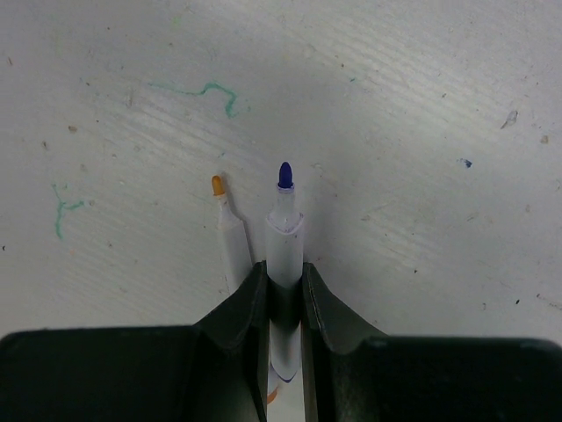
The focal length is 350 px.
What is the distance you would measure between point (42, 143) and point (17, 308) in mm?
91

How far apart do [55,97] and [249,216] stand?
0.303 feet

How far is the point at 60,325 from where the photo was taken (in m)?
0.18

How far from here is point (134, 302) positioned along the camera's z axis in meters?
0.17

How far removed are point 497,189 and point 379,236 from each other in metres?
0.05

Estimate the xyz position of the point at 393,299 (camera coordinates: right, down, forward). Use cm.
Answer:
(4.6, 3.6, 15.1)

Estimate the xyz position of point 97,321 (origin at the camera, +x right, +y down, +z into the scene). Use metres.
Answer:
(-0.096, 0.053, 0.173)

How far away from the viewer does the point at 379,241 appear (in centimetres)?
14.4

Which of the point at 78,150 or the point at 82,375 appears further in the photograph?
the point at 78,150

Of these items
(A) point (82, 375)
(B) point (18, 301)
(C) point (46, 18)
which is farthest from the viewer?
(B) point (18, 301)

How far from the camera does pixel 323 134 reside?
0.13m

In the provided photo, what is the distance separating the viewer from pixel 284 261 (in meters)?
0.13

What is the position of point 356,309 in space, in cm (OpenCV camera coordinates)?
(3.1, 4.2, 15.5)

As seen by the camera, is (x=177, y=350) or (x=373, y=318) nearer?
(x=177, y=350)

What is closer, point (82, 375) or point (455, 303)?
point (82, 375)

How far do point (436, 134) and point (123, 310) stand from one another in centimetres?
16.2

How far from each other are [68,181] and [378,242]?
13.7 cm

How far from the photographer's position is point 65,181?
0.492 ft

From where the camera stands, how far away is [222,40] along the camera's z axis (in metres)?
0.12

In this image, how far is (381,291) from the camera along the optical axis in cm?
15.1

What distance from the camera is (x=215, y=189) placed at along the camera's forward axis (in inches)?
5.57

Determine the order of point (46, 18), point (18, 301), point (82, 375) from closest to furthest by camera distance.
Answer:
1. point (82, 375)
2. point (46, 18)
3. point (18, 301)

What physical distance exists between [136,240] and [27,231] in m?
0.05
